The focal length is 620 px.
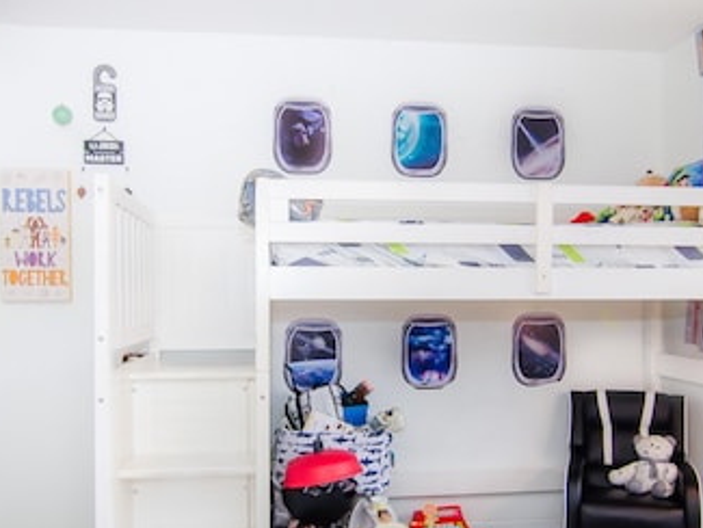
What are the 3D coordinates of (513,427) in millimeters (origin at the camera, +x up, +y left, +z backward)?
(-868, -859, -3199)

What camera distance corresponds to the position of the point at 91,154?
3.01 metres

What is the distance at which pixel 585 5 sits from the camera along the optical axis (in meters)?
2.84

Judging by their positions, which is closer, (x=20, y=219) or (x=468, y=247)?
(x=468, y=247)

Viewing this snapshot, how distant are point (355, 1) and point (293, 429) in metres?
1.90

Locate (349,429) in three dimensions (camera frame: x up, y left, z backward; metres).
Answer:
(-0.72, 0.01, -2.61)

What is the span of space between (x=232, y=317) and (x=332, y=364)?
548mm

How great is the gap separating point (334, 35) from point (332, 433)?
1950 mm

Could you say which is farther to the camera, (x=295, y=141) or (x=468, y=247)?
(x=295, y=141)

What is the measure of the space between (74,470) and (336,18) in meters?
2.49

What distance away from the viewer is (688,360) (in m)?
2.97

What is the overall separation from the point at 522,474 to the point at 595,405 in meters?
0.58

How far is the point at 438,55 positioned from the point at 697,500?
7.88 ft

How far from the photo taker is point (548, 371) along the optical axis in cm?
323

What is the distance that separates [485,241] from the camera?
2143 mm

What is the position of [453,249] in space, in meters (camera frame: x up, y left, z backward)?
(0.05, -0.36, -2.18)

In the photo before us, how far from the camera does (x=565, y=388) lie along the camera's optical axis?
10.7 ft

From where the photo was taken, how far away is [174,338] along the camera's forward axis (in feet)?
9.83

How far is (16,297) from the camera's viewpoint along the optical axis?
2934 millimetres

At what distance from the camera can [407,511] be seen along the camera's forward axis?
3098 millimetres

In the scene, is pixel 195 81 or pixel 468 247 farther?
pixel 195 81
